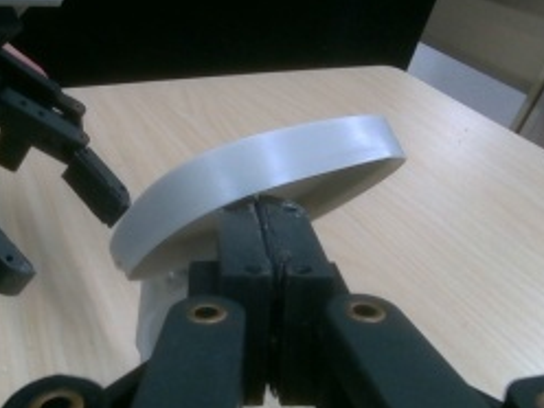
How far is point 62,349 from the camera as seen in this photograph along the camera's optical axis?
9.50 inches

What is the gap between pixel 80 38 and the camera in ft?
2.478

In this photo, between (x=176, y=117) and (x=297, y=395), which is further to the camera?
(x=176, y=117)

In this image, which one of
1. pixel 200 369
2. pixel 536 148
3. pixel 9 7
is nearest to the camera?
pixel 200 369

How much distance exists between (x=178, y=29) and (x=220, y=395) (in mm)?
862

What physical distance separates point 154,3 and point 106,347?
68.9 cm

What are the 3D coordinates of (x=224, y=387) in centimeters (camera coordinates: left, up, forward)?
(0.6, -2.1, 5.6)

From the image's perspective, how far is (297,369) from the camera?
7.8 cm

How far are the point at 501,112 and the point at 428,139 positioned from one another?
1.036 m

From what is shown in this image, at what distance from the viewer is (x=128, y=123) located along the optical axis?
0.440 meters

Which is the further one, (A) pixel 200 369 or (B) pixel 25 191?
(B) pixel 25 191

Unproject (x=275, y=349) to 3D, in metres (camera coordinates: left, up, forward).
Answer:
(0.000, -0.024, 0.081)

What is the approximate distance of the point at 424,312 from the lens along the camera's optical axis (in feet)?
1.050

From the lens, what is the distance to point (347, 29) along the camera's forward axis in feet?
3.341

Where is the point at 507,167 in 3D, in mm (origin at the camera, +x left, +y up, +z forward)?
(-233, 36, 508)

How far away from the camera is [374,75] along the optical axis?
0.656 meters

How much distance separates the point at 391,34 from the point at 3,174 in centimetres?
94.2

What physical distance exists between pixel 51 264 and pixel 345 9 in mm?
870

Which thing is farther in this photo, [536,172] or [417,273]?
[536,172]

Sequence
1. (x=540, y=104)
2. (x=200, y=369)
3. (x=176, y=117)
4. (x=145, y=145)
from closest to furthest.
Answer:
(x=200, y=369)
(x=145, y=145)
(x=176, y=117)
(x=540, y=104)

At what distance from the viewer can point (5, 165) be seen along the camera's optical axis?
0.250m

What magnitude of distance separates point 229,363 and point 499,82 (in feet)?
5.102

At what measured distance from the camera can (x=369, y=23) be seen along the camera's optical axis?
3.398 feet
